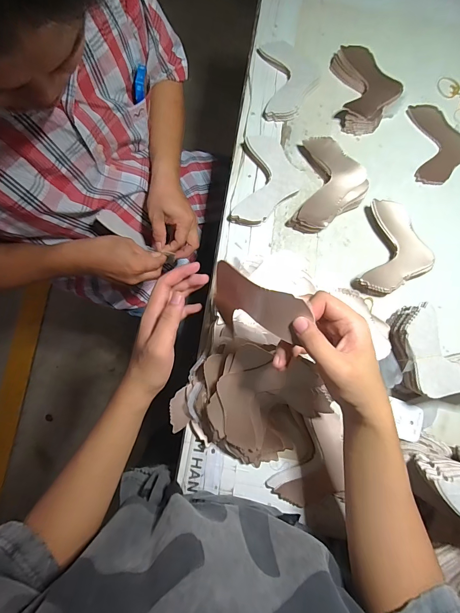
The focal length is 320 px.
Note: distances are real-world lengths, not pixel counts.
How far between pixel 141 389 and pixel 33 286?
4.498ft

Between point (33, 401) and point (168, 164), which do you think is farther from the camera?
point (33, 401)

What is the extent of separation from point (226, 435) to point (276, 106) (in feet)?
1.869

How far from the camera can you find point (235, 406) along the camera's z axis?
0.435 meters

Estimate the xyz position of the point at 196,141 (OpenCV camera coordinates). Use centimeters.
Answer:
(-16.0, -78.6, 151.3)

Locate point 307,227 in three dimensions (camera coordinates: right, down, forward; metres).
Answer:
(0.127, -0.129, 0.519)

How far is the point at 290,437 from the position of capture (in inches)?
19.28

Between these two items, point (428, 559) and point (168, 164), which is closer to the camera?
point (428, 559)

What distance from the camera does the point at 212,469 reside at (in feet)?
1.579

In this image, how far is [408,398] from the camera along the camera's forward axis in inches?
19.06

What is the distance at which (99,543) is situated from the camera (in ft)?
0.999

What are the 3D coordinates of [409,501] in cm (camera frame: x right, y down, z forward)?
(17.7, 19.2, 31.4)

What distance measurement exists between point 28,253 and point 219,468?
1.454 feet

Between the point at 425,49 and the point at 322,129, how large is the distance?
0.269 m

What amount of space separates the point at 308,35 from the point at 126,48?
1.227 ft

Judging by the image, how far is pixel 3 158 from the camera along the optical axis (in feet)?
1.285

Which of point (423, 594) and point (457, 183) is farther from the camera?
point (457, 183)

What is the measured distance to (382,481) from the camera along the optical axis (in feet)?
1.001

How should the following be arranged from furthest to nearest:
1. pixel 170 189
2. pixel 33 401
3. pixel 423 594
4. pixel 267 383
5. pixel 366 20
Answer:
1. pixel 33 401
2. pixel 366 20
3. pixel 170 189
4. pixel 267 383
5. pixel 423 594

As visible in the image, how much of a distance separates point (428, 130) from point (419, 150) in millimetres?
45

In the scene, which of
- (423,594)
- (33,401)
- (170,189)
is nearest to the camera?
(423,594)

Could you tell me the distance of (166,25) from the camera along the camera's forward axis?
0.538 m

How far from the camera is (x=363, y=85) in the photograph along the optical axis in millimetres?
585
